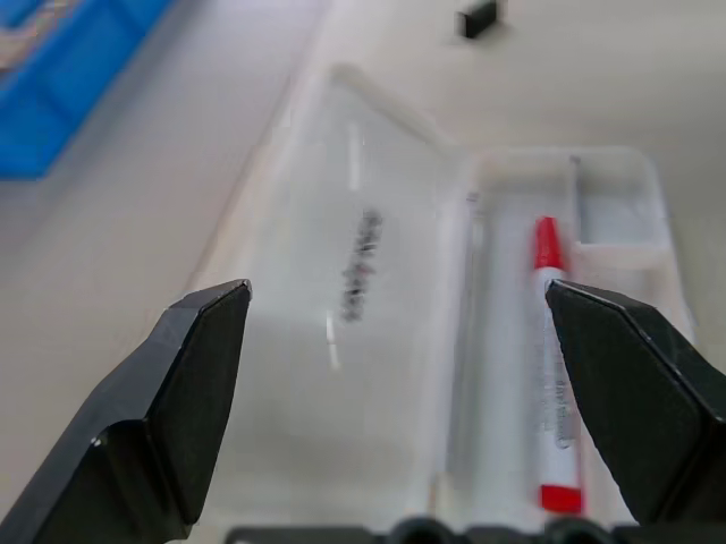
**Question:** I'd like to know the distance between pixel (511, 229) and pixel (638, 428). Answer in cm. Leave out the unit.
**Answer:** 16.2

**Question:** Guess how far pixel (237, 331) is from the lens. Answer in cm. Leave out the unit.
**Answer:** 9.5

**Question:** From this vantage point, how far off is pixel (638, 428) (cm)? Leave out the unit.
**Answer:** 7.1

